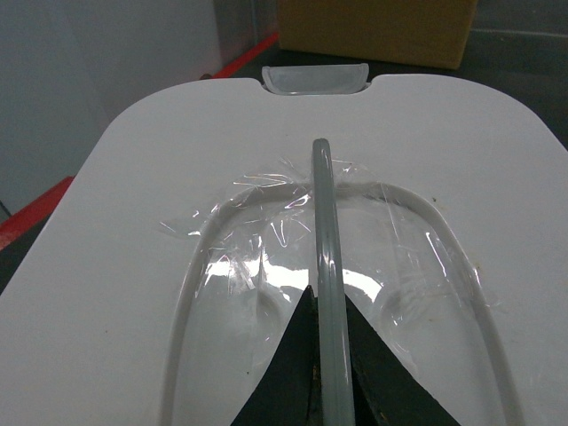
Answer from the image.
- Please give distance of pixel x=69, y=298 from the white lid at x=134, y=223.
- about 3.6 centimeters
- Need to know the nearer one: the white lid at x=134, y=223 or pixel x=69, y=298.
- pixel x=69, y=298
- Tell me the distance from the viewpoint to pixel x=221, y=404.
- about 10.0 centimeters
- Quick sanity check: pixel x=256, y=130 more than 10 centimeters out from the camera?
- yes
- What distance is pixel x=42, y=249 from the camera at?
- about 13.6 centimeters
